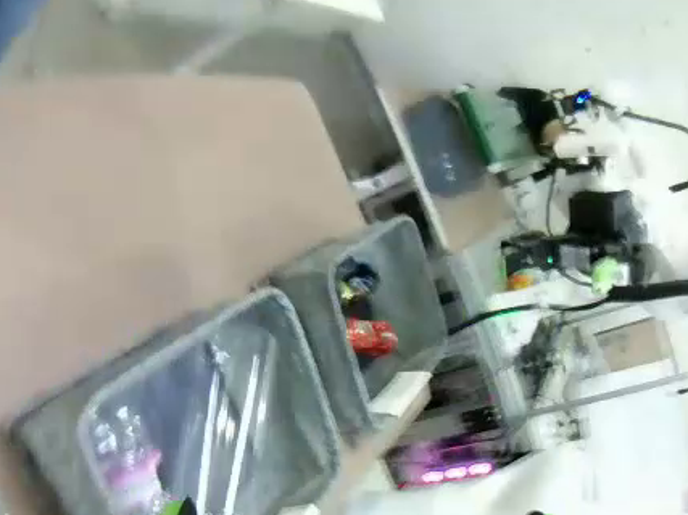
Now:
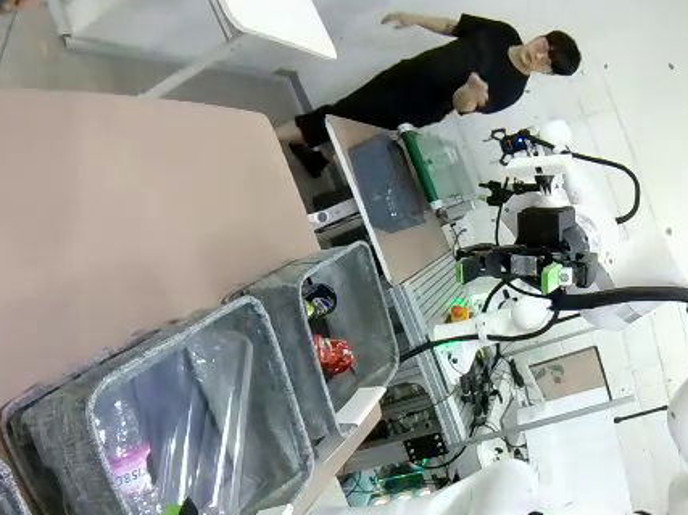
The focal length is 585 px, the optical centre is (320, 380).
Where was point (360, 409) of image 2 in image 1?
[397, 396]
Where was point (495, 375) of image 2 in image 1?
[558, 344]
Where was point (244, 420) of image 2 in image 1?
[267, 418]
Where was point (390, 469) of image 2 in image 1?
[445, 441]
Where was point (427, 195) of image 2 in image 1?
[485, 159]
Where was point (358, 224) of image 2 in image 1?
[413, 189]
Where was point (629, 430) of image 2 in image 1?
out of view
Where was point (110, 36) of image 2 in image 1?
[153, 4]
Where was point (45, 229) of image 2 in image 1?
[51, 226]
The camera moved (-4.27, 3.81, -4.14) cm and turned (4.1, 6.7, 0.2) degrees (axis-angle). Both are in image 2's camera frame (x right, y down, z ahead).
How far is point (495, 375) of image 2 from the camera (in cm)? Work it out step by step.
Match in image 1: (558, 344)
Lens distortion: too large to triangulate
Depth ≈ 248.6 cm
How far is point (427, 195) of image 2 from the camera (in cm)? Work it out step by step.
Match in image 1: (485, 159)
Lens distortion: too large to triangulate
Depth ≈ 193.2 cm
